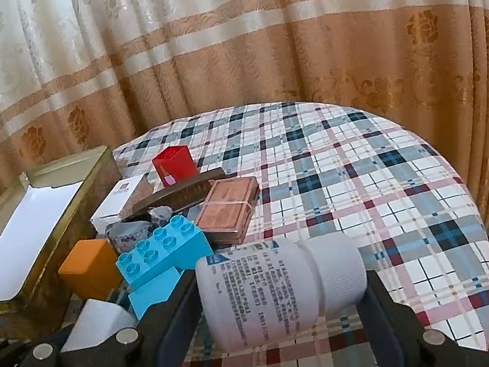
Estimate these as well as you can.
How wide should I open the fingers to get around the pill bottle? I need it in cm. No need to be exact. 3 centimeters.
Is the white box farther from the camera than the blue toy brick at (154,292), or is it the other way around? The white box.
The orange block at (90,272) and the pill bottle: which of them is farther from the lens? The orange block.
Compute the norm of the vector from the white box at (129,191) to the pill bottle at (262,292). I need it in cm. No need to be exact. 27 centimeters.
